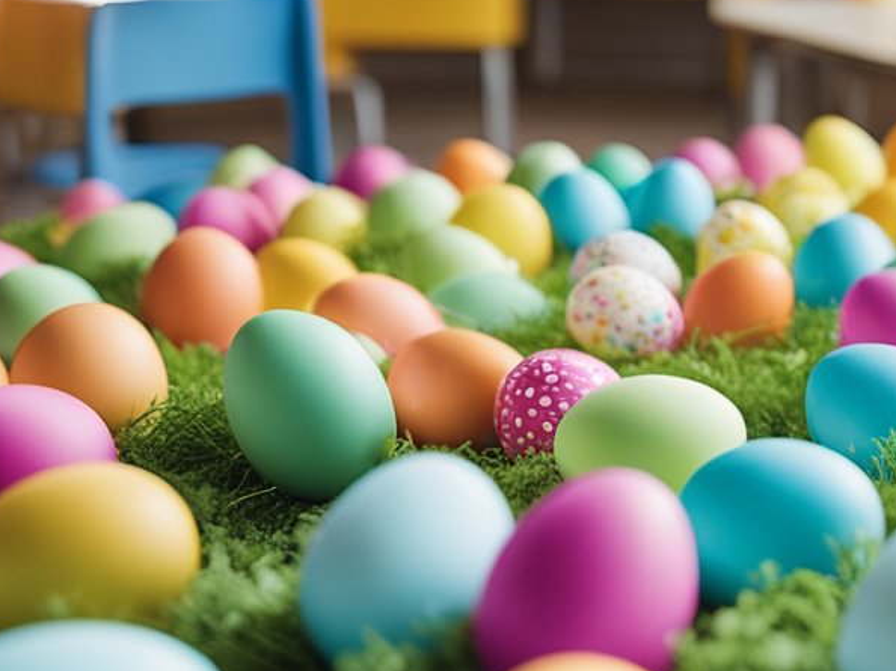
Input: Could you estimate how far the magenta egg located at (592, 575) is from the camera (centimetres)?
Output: About 55.7 cm
